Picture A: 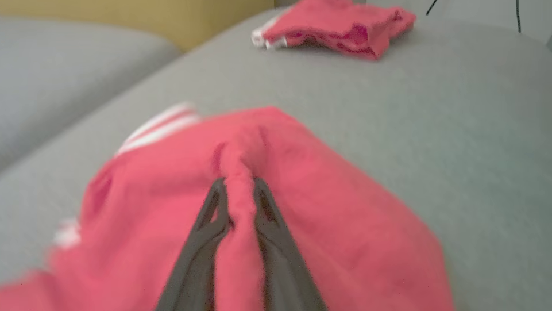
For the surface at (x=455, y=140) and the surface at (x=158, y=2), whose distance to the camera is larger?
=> The surface at (x=158, y=2)
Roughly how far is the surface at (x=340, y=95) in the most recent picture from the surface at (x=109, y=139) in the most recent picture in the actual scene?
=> 8.8 inches
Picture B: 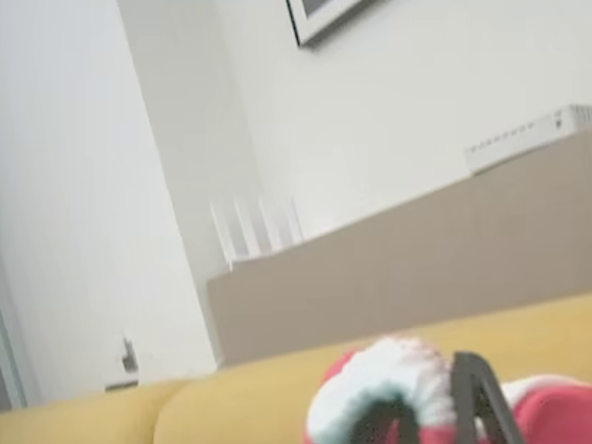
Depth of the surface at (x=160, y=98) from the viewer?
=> 74.9 inches
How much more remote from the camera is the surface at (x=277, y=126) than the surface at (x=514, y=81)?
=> 24.0 inches
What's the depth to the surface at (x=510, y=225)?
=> 40.0 inches
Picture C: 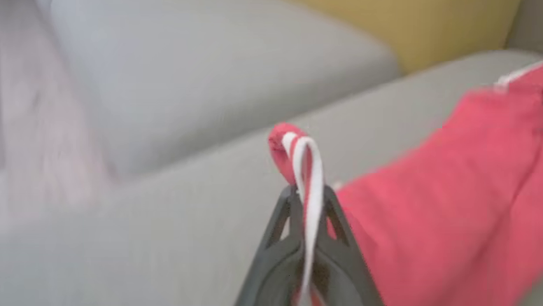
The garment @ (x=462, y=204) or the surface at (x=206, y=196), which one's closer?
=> The garment @ (x=462, y=204)
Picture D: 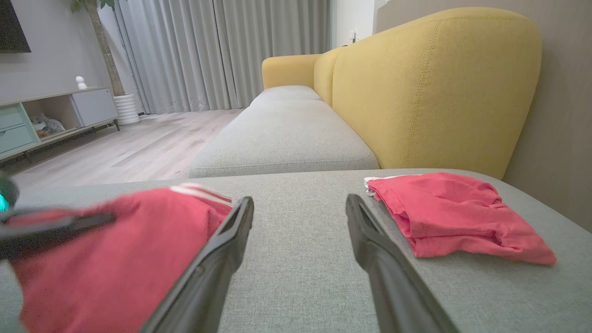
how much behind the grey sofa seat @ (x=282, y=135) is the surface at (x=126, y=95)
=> 82.9 inches
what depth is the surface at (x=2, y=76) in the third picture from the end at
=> 106.4 inches
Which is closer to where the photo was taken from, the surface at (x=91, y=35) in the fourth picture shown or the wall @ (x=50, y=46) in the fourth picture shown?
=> The wall @ (x=50, y=46) in the fourth picture shown
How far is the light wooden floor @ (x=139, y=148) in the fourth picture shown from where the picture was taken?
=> 78.9 inches
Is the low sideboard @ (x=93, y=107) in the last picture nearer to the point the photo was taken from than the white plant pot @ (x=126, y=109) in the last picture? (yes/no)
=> Yes
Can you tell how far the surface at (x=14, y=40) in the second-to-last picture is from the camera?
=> 72.9 inches
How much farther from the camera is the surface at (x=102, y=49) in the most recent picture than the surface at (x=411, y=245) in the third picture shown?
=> 94.4 inches
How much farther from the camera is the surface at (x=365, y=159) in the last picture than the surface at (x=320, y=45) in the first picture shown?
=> 10.0 inches
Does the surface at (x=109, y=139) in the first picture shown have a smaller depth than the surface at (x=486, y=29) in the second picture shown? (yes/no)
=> Yes
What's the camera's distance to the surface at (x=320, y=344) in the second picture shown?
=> 56.9 inches
